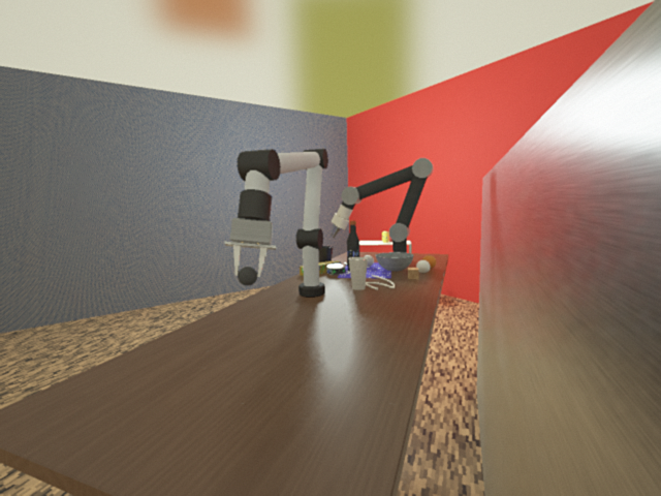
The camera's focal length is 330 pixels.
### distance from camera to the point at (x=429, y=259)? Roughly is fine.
Approx. 5 feet.

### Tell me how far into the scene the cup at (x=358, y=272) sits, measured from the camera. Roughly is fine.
Approx. 4 feet.

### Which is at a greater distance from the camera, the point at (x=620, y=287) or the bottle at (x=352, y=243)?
The bottle at (x=352, y=243).

